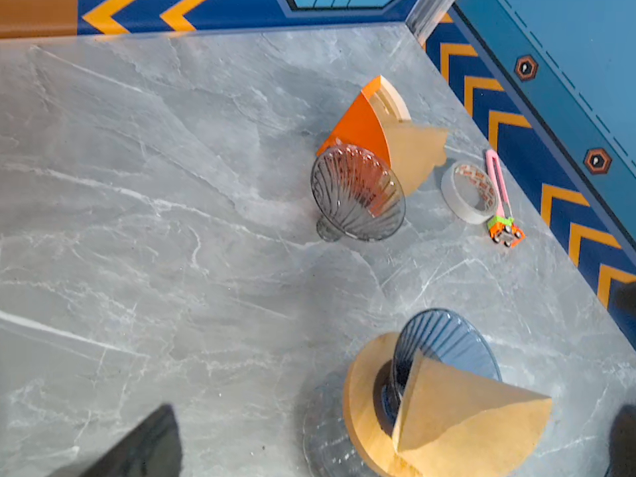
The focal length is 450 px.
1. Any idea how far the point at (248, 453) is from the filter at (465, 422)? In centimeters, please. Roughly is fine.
Around 21 cm.
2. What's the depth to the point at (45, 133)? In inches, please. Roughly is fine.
It's roughly 18 in from the lens.
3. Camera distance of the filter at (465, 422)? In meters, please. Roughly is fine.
Estimated at 0.27 m.
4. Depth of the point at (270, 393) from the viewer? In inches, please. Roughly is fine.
The camera is 17 in from the point at (270, 393).
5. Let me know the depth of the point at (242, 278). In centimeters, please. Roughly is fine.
47 cm or so.
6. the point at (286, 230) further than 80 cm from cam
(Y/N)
N
